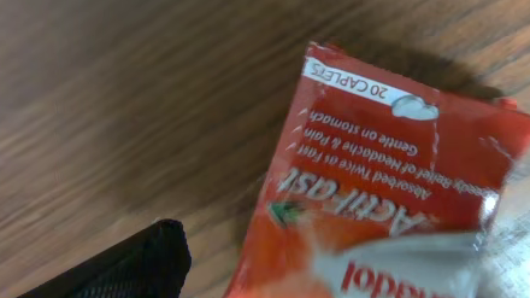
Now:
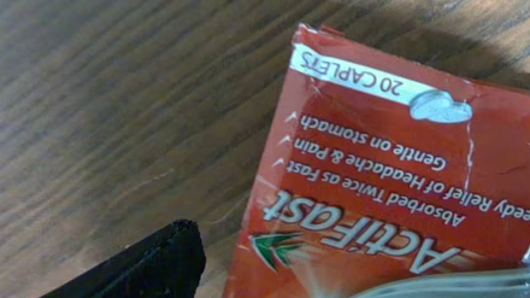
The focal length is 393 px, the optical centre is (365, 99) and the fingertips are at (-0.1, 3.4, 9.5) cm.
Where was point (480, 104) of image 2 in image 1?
[444, 107]
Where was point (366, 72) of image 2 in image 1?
[361, 80]
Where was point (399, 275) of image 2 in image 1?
[379, 236]
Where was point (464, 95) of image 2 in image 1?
[433, 100]
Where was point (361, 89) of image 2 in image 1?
[356, 93]
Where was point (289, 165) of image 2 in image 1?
[299, 149]
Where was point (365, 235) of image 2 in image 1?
[355, 205]
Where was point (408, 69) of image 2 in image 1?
[393, 79]
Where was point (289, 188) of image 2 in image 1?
[298, 167]
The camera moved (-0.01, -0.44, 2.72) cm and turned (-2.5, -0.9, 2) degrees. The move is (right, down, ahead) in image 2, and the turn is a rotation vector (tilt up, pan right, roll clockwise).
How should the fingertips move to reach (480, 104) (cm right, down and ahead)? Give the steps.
Match in image 1: (444, 107)
Lens distortion: small
Corrected for the turn = (444, 107) rotated by (2.5, 0.9, -2) degrees = (450, 87)
Parallax in x = 450 - 480 = -30 px
Pixels from centre = 450 - 365 = 85 px
Depth = (focal length · move right - pixels from centre · move ahead) / parallax = (393 · (-0.01) - 85 · 2.72) / (-30) = (-3.93 - 231.2) / (-30) = -235.13 / (-30) = 7.8 cm
Right of the camera = (x - centre x) · depth / focal length = (480 - 365) · 7.8 / 393 = 2.3 cm
Down from the camera = (y - centre y) · depth / focal length = (104 - 99) · 7.8 / 393 = 0.1 cm
From the fingertips = (right, down, depth) - fingertips = (2.3, 0.1, 7.8) - (-0.1, 3.4, 9.5) = (2.4, -3.3, -1.7) cm
If I closed now, would that point be between the fingertips? no
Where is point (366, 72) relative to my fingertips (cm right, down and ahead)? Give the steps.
Match in image 1: (361, 80)
Lens distortion: small
Corrected for the turn = (361, 80) rotated by (2.5, 0.9, -2) degrees = (366, 63)
Parallax in y = 63 - 72 = -9 px, too small to triangulate
Depth by eye ≈ 8.3 cm
Right of the camera = (x - centre x) · depth / focal length = (366 - 365) · 8.3 / 393 = 0.0 cm
Down from the camera = (y - centre y) · depth / focal length = (72 - 99) · 8.3 / 393 = -0.6 cm
From the fingertips = (right, down, depth) - fingertips = (0.0, -0.6, 8.3) - (-0.1, 3.4, 9.5) = (0.1, -4.0, -1.2) cm
If I closed now, would that point be between the fingertips? no
